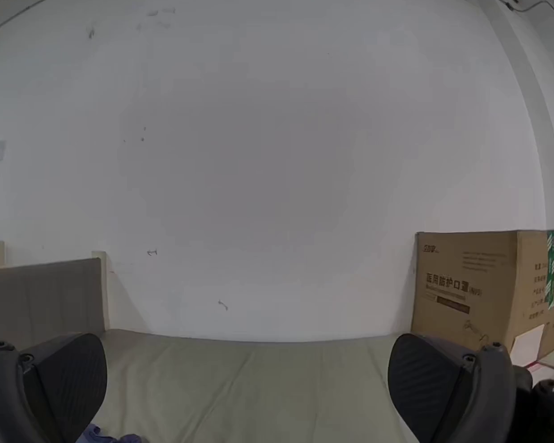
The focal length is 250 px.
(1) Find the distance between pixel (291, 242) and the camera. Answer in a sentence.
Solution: Its depth is about 43.8 in.
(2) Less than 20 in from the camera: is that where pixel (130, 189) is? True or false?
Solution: false
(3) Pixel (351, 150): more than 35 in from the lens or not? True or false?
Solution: true
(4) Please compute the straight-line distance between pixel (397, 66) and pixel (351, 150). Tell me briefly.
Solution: ~25.6 in
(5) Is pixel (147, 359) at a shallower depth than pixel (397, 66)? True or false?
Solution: true
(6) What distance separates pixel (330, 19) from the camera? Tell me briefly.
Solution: Close to 47.3 in.
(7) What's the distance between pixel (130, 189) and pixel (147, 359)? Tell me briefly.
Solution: roughly 30.4 in
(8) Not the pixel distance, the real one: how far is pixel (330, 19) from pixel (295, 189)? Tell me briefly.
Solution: 43.4 in or so.
